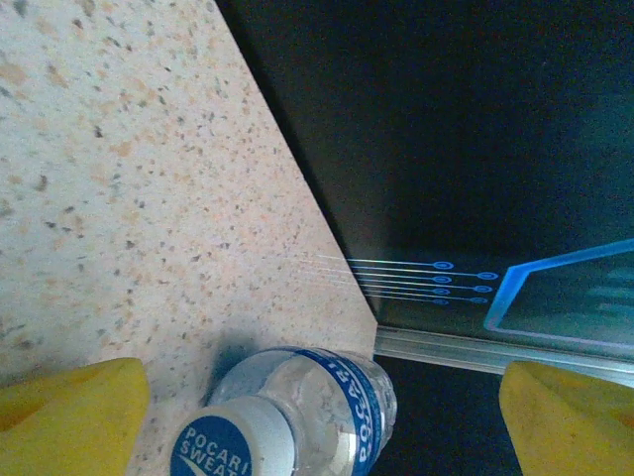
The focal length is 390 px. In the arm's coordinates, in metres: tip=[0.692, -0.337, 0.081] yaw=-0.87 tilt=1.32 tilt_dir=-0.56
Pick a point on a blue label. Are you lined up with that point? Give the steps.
Blue label: at (210, 446)
Spot straight below the gripper: (122, 347)
Offset right in the picture ≈ -0.004 m
Offset up in the picture ≈ -0.022 m
Picture right, in the arm's axes = (cos(yaw), sin(yaw)) = (cos(-0.87), sin(-0.87)) = (0.645, -0.764)
Picture up, in the arm's axes = (-sin(yaw), cos(yaw)) = (0.764, 0.645)
Move = offset right × picture right + offset up × picture up = -0.004 × (0.645, -0.764) + (-0.022) × (0.764, 0.645) = (-0.019, -0.011) m
Target = tip + move = (0.692, -0.337) + (-0.019, -0.011) = (0.673, -0.348) m
Length of the move = √((-0.019)² + (-0.011)²) = 0.022 m
Lined up (within 0.02 m)? 0.022 ≥ 0.02, so no
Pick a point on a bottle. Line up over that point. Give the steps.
Bottle: at (293, 412)
Spot straight below the gripper: (122, 347)
Offset right in the picture ≈ 0.021 m
Offset up in the picture ≈ -0.025 m
Picture right, in the arm's axes = (cos(yaw), sin(yaw)) = (cos(-0.87), sin(-0.87)) = (0.645, -0.764)
Picture up, in the arm's axes = (-sin(yaw), cos(yaw)) = (0.764, 0.645)
Move = offset right × picture right + offset up × picture up = 0.021 × (0.645, -0.764) + (-0.025) × (0.764, 0.645) = (-0.006, -0.032) m
Target = tip + move = (0.692, -0.337) + (-0.006, -0.032) = (0.686, -0.369) m
Length of the move = √((-0.006)² + (-0.032)²) = 0.033 m
Already lined up (within 0.02 m)? 0.033 ≥ 0.02, so no
